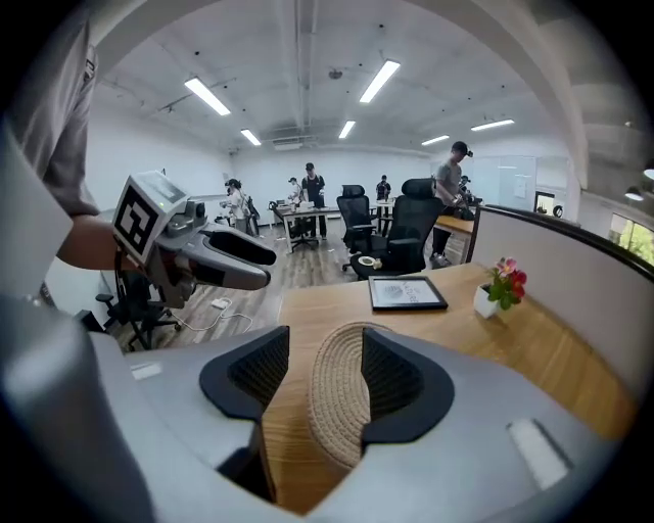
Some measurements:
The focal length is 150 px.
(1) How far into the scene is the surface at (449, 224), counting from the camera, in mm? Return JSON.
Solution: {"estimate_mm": 1251}
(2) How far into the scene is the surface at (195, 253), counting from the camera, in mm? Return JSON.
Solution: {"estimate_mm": 131}
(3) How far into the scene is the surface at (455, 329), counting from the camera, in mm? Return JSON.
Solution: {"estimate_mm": 274}
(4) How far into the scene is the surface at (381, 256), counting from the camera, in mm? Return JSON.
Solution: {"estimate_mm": 1315}
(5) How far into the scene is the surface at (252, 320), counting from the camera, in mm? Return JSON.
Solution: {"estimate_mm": 1385}
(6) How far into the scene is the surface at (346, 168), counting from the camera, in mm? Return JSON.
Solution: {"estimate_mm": 5086}
